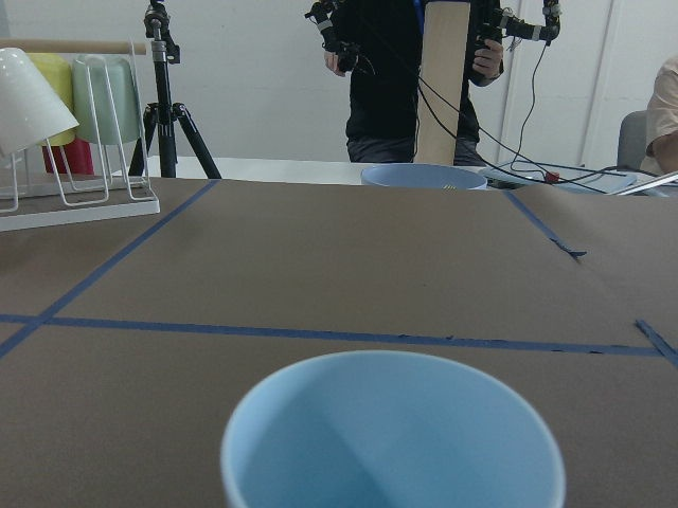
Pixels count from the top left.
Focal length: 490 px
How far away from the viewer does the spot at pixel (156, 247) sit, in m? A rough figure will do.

Roughly 0.42 metres.

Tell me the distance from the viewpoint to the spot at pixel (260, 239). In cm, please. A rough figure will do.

Roughly 44 centimetres.

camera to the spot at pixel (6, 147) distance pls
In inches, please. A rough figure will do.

Roughly 17 inches.

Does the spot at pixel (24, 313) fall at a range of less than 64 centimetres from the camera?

Yes.

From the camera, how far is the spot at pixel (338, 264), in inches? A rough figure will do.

Roughly 16 inches.

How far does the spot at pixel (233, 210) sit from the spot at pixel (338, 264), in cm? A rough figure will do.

Roughly 18 centimetres.

